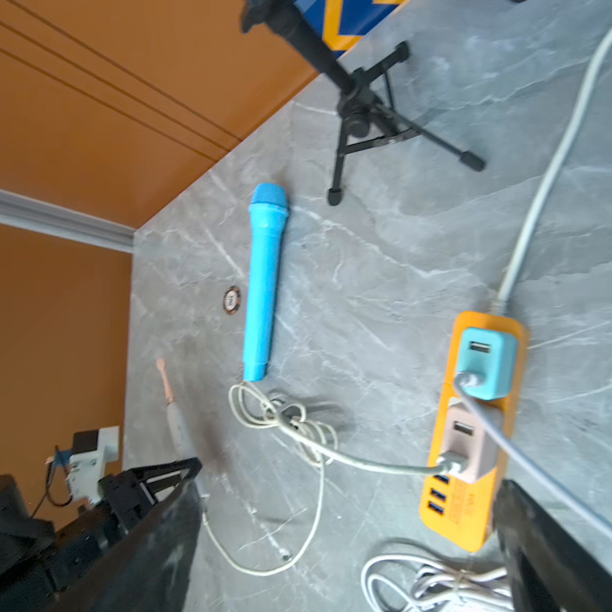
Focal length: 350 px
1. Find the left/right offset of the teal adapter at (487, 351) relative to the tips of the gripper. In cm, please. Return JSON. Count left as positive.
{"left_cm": -9}
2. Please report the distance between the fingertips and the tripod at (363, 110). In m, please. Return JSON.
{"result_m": 0.29}
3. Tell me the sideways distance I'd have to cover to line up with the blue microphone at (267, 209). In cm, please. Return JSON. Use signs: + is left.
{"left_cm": 10}
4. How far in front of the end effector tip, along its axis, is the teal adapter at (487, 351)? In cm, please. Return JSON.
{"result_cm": 12}
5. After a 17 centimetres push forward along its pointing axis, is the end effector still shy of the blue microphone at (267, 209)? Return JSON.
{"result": true}
